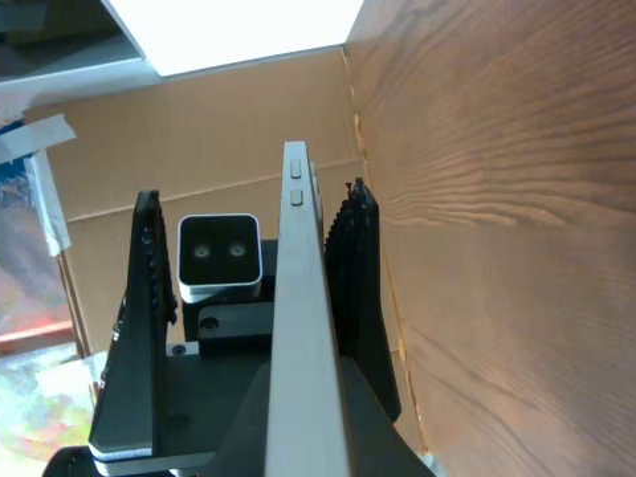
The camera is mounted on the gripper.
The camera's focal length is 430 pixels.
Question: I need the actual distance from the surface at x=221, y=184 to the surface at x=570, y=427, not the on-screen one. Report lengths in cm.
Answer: 64.9 cm.

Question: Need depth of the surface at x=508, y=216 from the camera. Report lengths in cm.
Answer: 39.7 cm.

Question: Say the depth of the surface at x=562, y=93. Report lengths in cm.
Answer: 30.0 cm.

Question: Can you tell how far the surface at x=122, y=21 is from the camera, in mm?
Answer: 599 mm.

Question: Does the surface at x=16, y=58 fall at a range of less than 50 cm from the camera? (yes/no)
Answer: No.

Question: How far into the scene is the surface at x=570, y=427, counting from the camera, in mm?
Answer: 370 mm.

